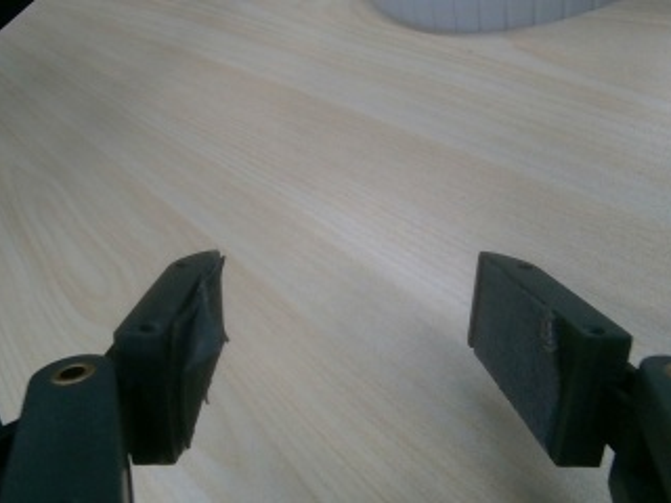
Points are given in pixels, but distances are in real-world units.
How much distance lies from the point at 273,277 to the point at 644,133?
0.429 feet

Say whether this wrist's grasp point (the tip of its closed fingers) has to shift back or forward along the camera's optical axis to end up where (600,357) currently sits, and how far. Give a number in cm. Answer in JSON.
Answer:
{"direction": "back", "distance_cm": 4.5}

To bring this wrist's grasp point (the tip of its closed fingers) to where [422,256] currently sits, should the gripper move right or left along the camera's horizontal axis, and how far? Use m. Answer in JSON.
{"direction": "right", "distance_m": 0.027}

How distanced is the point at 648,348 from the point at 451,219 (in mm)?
65

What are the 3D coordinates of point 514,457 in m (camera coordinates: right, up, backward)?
(0.045, -0.052, -0.119)

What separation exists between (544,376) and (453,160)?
0.11 meters

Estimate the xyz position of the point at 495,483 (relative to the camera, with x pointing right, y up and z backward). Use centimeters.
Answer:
(4.0, -5.8, -11.7)

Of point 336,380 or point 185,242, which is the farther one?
point 185,242

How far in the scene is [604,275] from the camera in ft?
0.44

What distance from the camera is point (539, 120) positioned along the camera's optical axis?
0.17 metres

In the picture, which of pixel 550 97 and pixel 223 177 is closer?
pixel 550 97

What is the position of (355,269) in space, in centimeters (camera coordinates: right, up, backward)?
(0.7, -0.6, -15.9)

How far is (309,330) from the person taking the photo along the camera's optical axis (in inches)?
6.05

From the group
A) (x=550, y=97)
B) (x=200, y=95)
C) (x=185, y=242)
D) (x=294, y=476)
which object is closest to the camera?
(x=294, y=476)

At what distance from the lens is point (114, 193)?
22.3cm

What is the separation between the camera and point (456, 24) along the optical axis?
0.20m

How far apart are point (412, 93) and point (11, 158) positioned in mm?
255

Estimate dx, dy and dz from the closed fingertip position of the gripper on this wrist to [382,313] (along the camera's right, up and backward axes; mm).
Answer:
(14, -13, -36)

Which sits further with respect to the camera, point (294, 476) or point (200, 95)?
point (200, 95)

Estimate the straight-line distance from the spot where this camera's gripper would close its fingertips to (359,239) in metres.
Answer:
0.05

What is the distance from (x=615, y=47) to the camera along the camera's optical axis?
169 millimetres

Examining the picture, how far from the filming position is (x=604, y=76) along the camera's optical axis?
0.17 m

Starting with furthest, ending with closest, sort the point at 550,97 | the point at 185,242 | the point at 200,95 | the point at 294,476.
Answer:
the point at 200,95 > the point at 185,242 > the point at 550,97 > the point at 294,476

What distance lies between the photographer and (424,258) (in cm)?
15.3

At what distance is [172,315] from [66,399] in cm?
1.9

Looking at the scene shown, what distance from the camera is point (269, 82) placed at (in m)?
0.23

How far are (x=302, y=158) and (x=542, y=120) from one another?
0.09m
